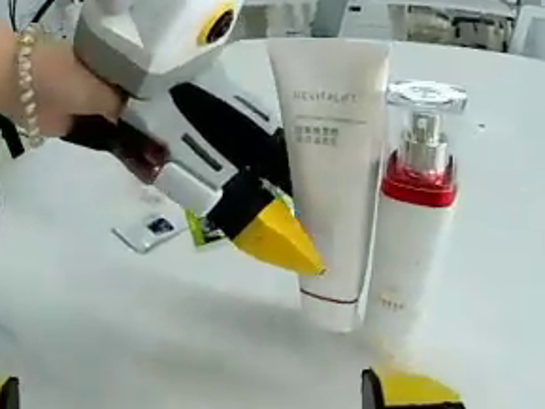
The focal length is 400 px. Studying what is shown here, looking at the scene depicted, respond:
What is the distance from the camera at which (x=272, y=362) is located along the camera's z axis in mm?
245

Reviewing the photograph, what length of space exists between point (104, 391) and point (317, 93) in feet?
0.737

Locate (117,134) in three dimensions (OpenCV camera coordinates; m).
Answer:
(-0.082, -0.038, 0.200)

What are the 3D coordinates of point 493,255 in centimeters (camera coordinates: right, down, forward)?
(19.6, 4.3, 30.8)

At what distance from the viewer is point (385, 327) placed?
22.6 cm

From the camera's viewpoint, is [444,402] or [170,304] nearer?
[444,402]

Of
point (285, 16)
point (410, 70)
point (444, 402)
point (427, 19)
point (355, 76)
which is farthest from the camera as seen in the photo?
point (427, 19)

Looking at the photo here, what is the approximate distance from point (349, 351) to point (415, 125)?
0.153 meters

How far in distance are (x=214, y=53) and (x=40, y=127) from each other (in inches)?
4.25

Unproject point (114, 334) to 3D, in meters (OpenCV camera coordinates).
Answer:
(-0.115, 0.099, 0.269)

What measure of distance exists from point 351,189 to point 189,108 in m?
0.105

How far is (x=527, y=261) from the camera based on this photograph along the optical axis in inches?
11.64

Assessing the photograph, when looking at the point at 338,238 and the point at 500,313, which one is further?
the point at 500,313

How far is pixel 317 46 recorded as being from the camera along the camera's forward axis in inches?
6.92

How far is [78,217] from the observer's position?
0.411 meters

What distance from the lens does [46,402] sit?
0.215 meters

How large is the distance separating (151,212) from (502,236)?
355 millimetres

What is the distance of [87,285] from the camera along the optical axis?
0.316 metres

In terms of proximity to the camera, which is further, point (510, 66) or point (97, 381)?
point (510, 66)

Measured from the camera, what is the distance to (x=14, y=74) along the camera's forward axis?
0.173 m

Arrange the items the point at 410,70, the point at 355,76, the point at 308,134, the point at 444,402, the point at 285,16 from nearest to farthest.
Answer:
the point at 444,402 < the point at 355,76 < the point at 308,134 < the point at 410,70 < the point at 285,16

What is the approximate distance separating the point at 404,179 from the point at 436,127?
29mm

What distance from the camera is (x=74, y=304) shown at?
297 mm
